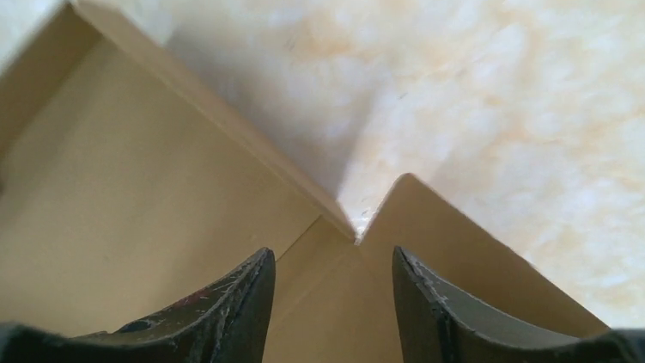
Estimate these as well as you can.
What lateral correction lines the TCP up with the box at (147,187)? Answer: left: 13.7cm
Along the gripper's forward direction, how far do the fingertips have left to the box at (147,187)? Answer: 9.9cm
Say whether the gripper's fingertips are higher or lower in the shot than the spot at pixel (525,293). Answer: higher
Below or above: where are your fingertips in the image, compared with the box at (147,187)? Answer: below
